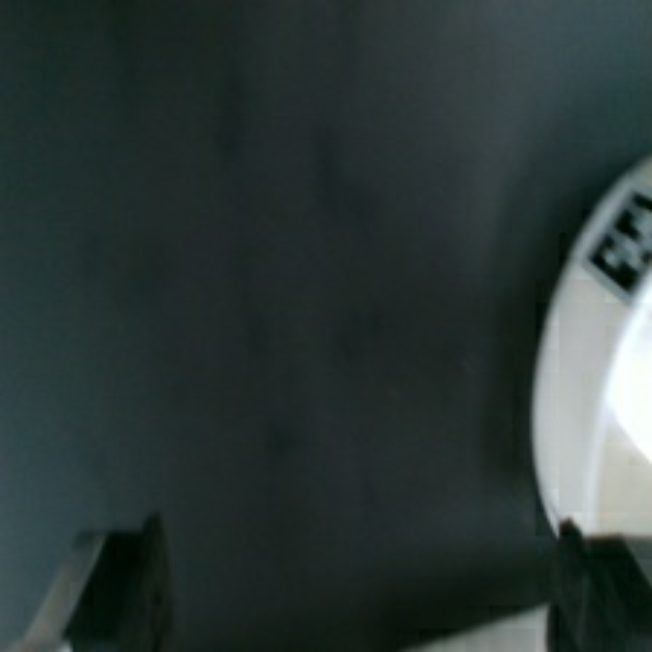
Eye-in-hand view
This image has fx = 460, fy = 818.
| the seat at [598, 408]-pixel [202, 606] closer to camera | the seat at [598, 408] |
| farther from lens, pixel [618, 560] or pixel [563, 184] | pixel [563, 184] |
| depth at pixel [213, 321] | 16 cm |
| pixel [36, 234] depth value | 14 cm |
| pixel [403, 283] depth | 16 cm |
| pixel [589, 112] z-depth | 16 cm |
